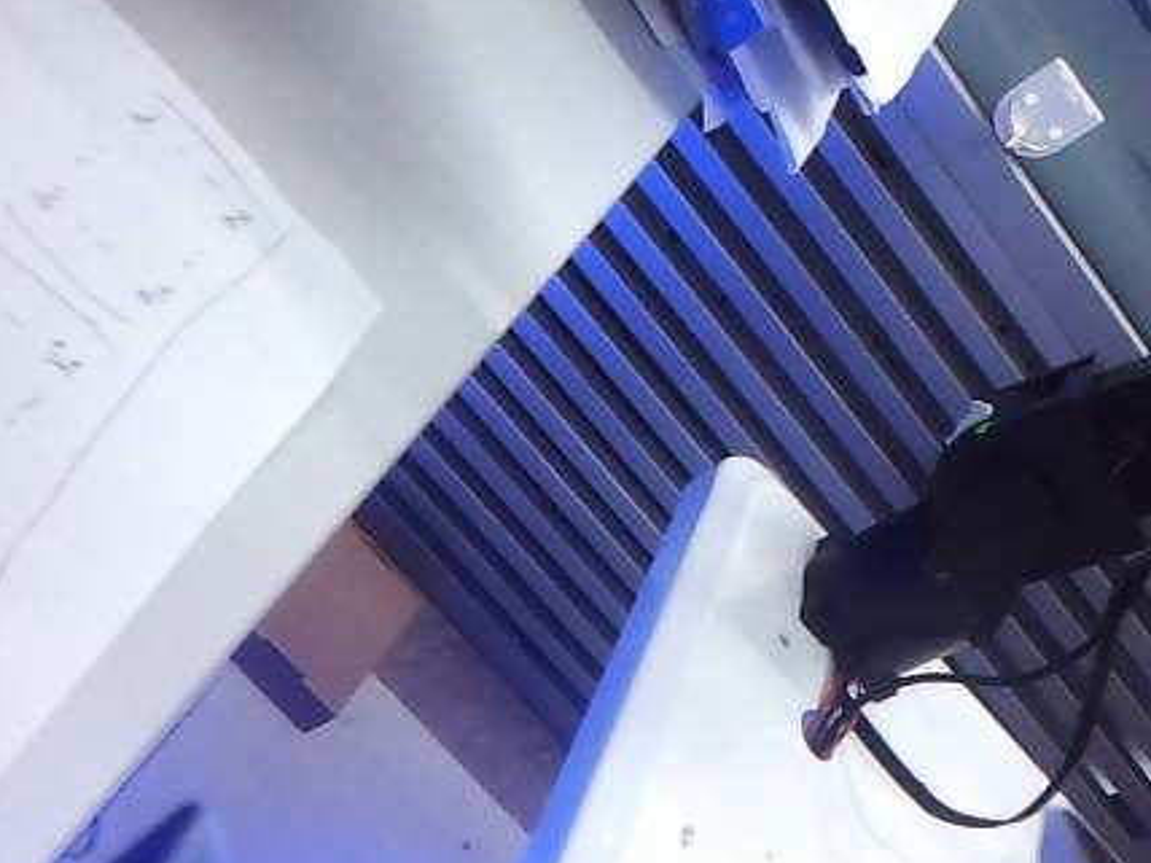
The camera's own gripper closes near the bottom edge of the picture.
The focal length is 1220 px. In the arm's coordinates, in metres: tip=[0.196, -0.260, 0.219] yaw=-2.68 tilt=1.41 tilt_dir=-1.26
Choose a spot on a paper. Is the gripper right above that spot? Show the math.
Paper: pixel (108, 318)
Going straight down, the gripper lands: below the image
Gap right in the image ≈ -0.030 m
Gap up in the image ≈ 0.193 m
Image right, in the arm's axes = (cos(yaw), sin(yaw)) = (cos(-2.68), sin(-2.68)) = (-0.895, -0.445)
Image up, in the arm's axes = (-sin(yaw), cos(yaw)) = (0.445, -0.895)
Move = gap right × image right + gap up × image up = -0.030 × (-0.895, -0.445) + 0.193 × (0.445, -0.895) = (0.113, -0.159) m
Goal = tip + move = (0.196, -0.260) + (0.113, -0.159) = (0.309, -0.419) m
Length of the move = √(0.113² + (-0.159)²) = 0.195 m
Lined up (within 0.02 m)? 0.195 ≥ 0.02, so no
